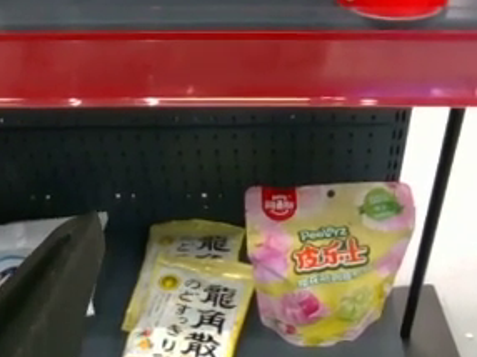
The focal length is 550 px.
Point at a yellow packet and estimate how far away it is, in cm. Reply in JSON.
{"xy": [190, 309], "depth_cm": 66.9}
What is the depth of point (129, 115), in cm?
70.2
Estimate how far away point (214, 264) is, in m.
0.729
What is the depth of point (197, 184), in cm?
76.6
